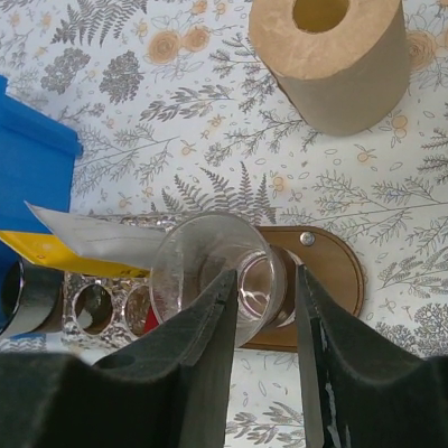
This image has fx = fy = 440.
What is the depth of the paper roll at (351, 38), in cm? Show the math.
Actual size: about 10.3 cm
Edges: (257, 50), (405, 32)
Size in the image = sqrt((405 - 257)^2 + (50 - 32)^2) = 149 px
Distance = focal length * actual size / size in the image = 440 * 10.3 / 149 = 30.4 cm
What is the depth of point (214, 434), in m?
0.094
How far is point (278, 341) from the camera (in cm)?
34.9
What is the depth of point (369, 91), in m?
0.322
